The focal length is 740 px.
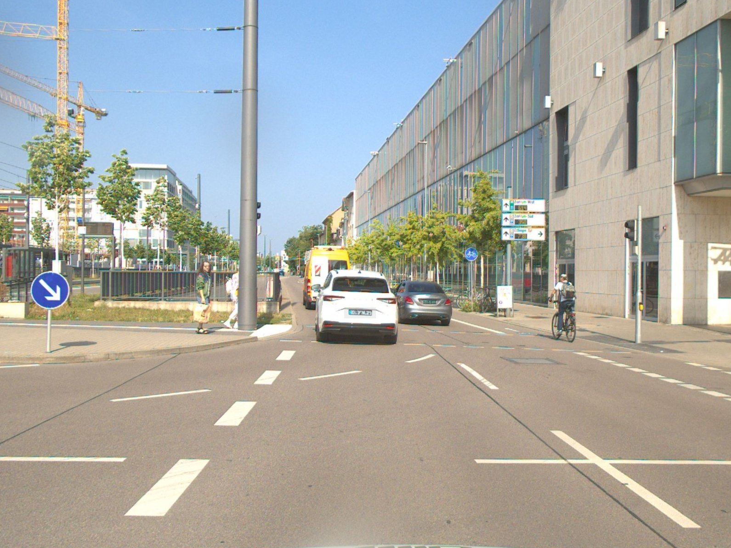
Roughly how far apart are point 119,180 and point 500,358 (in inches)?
955

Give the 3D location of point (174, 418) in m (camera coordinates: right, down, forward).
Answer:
(-2.08, 1.49, 8.10)

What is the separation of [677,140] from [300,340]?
15309mm

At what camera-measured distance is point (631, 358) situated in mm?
15696

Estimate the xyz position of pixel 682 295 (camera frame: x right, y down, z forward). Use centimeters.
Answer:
(1076, 70, 2506)

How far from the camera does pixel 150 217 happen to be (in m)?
43.6

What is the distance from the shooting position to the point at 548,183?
36447 mm

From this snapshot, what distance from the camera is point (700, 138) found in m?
23.5

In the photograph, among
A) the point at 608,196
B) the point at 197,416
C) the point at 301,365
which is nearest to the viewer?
the point at 197,416

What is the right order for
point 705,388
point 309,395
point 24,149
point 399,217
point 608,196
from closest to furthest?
1. point 309,395
2. point 705,388
3. point 24,149
4. point 608,196
5. point 399,217

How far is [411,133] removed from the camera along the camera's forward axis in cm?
7617

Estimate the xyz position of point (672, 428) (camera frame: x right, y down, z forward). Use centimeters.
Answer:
(333, 160, 802)

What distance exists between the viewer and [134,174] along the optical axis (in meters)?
34.2

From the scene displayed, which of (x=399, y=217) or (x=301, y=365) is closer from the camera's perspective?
(x=301, y=365)

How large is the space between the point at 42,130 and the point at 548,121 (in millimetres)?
23261

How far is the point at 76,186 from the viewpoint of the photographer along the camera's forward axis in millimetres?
24431

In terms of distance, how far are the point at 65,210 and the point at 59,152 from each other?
5.90 ft

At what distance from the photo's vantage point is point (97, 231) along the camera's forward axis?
37427 millimetres

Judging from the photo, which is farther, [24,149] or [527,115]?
[527,115]

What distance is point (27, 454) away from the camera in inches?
252

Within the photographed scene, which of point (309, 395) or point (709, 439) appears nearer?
point (709, 439)

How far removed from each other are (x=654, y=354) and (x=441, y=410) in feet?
33.2

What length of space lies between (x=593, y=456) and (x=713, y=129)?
19259 millimetres
